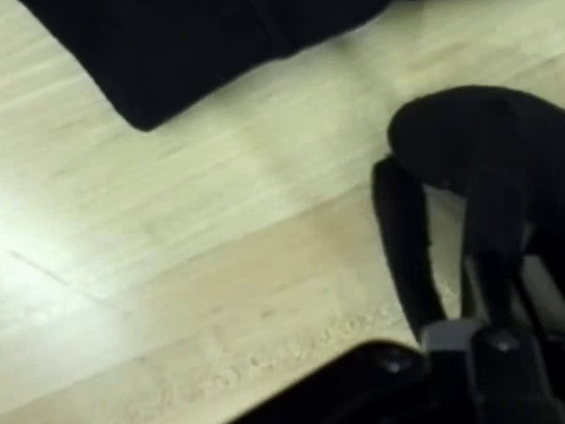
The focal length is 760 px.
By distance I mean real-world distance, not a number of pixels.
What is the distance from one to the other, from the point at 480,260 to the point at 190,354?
0.485 ft

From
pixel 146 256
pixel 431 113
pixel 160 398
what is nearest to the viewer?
pixel 431 113

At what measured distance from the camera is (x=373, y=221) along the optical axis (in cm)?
25.0

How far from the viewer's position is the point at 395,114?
0.227m

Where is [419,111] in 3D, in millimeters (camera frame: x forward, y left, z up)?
(221, -40, 29)

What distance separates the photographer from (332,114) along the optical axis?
9.33 inches

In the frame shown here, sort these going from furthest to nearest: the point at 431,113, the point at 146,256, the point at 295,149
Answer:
the point at 146,256 → the point at 295,149 → the point at 431,113

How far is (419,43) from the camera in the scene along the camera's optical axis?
22.5 centimetres

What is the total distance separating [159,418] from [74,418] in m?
0.032

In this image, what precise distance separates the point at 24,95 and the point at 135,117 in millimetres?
39

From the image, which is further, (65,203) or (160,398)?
(160,398)

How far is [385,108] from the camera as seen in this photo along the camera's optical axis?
0.234m

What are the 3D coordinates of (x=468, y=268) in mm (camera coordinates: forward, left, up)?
(159, -40, -12)

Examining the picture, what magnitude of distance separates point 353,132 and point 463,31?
1.78 inches

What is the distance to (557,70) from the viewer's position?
0.222 metres

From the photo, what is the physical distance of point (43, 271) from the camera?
272 millimetres

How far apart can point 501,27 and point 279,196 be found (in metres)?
0.087

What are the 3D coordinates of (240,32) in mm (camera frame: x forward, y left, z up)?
(216, 11, 50)

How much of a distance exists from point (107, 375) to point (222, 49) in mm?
134

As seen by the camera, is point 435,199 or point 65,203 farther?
point 65,203

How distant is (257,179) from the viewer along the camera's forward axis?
24.9 centimetres

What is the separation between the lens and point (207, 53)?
8.68 inches

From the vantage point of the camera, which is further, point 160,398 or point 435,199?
point 160,398
